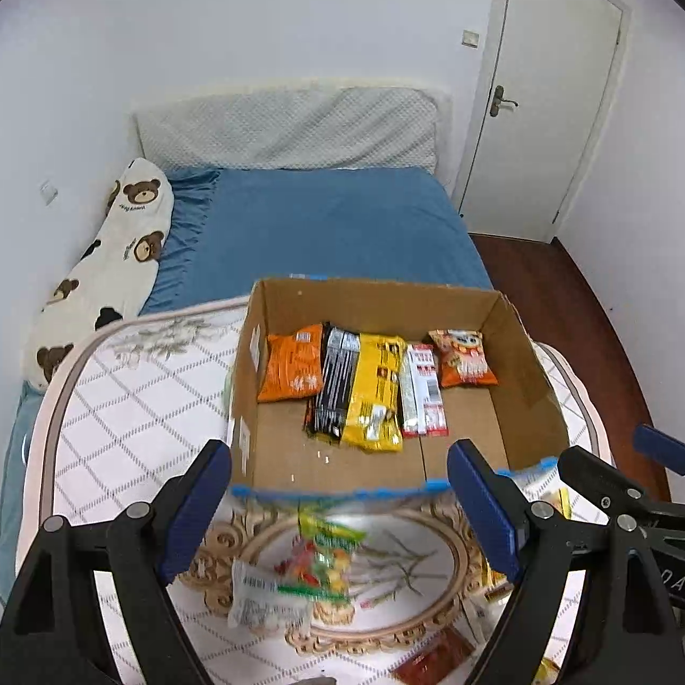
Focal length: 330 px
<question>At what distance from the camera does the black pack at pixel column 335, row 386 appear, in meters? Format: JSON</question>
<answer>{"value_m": 0.369}</answer>
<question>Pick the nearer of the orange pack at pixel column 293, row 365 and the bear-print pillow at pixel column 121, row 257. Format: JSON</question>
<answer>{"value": "orange pack"}</answer>
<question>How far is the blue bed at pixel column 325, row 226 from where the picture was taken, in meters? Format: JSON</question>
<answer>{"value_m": 1.114}</answer>
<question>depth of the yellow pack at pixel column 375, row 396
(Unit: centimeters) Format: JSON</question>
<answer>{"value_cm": 36.5}</answer>
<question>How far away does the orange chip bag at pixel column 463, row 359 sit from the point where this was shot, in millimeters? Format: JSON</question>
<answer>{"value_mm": 399}</answer>
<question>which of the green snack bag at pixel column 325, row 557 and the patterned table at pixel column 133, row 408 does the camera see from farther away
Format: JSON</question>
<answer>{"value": "patterned table"}</answer>
